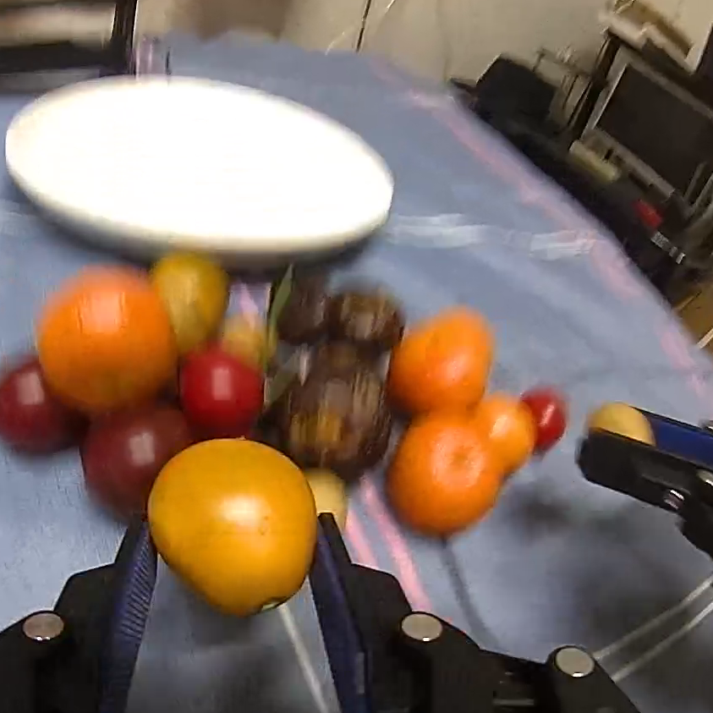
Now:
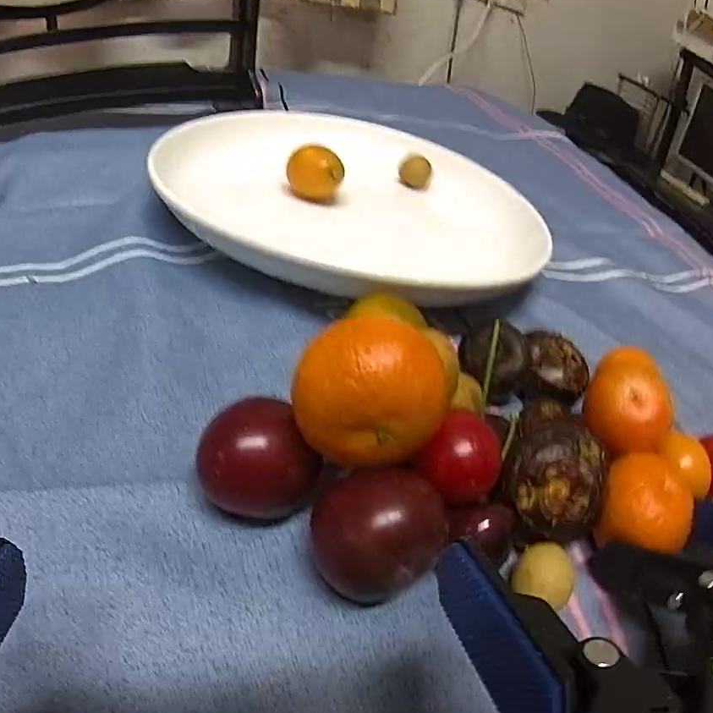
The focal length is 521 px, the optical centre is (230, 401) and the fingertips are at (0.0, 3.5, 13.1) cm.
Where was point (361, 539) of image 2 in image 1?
[115, 466]
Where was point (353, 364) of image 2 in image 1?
[77, 323]
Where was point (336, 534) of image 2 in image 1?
[97, 463]
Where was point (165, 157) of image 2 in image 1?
[23, 131]
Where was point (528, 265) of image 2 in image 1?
[364, 223]
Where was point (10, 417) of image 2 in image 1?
out of view
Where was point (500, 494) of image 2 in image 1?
[275, 428]
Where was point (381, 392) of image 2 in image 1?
[103, 347]
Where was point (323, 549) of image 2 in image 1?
[87, 475]
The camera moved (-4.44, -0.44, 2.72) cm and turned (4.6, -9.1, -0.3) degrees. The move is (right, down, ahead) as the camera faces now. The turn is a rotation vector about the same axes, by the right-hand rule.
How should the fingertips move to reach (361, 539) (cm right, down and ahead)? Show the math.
Match in image 1: (115, 466)
Lens distortion: small
Corrected for the turn = (115, 466) rotated by (-4.6, 9.1, 0.3) degrees = (198, 507)
Parallax in x = 198 - 361 = -163 px
Pixels from centre = 198 - 230 = -32 px
Depth = (focal length · move right - pixels from centre · move ahead) / parallax = (521 · (-4.44) - (-32) · 2.72) / (-163) = (-2313.24 - (-87.04)) / (-163) = -2226.2 / (-163) = 13.7 cm
Right of the camera ≈ 3.6 cm
Down from the camera ≈ 3.8 cm
From the fingertips = (right, down, depth) - fingertips = (3.6, 3.8, 13.7) - (0.0, 3.5, 13.1) = (3.6, 0.3, 0.6) cm
Would the fingertips close on that exact spot? maybe
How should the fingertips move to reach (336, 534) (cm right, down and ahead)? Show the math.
Match in image 1: (97, 463)
Lens distortion: small
Corrected for the turn = (97, 463) rotated by (-4.6, 9.1, 0.3) degrees = (181, 503)
Parallax in x = 181 - 336 = -155 px
Pixels from centre = 181 - 230 = -49 px
Depth = (focal length · move right - pixels from centre · move ahead) / parallax = (521 · (-4.44) - (-49) · 2.72) / (-155) = (-2313.24 - (-133.28)) / (-155) = -2179.96 / (-155) = 14.1 cm
Right of the camera ≈ 3.0 cm
Down from the camera ≈ 3.8 cm
From the fingertips = (right, down, depth) - fingertips = (3.0, 3.8, 14.1) - (0.0, 3.5, 13.1) = (3.0, 0.3, 1.0) cm
Would the fingertips close on that exact spot? maybe
